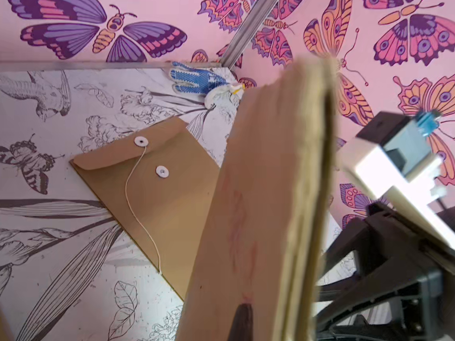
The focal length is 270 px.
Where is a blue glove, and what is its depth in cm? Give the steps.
Location: (194, 80)
Endpoints: (169, 75), (216, 87)
Span in the image = sqrt((216 - 169)**2 + (87 - 75)**2) = 49 px
True span ~ 12.6 cm
Depth = focal length * true span / span in the image = 270 * 12.6 / 49 = 69.4 cm
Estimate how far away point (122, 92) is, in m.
0.533
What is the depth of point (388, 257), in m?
0.199
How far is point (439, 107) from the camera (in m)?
0.599
